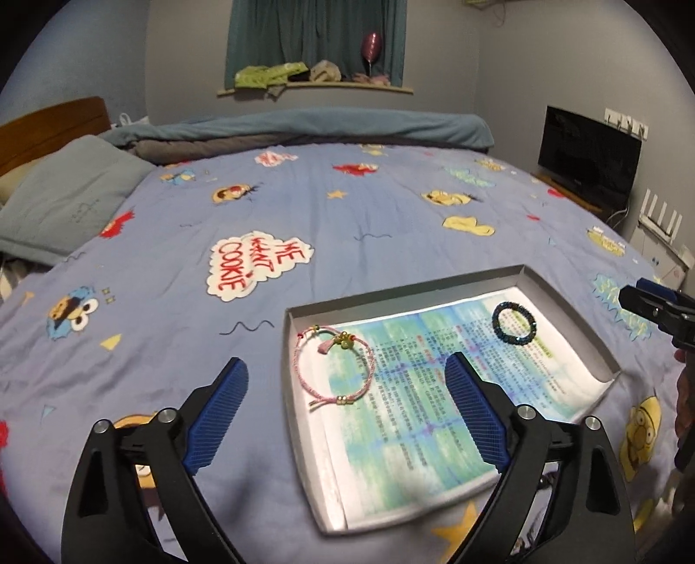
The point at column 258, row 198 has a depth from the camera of 53.1 centimetres.
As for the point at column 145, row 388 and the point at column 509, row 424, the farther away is the point at column 145, row 388.
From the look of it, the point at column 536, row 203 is 58.3 centimetres from the camera.
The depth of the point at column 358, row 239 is 39.7 centimetres.
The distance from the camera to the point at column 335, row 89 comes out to 174.3 centimetres.
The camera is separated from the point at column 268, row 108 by 173.0 centimetres.
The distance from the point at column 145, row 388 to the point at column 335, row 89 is 231.1 centimetres.
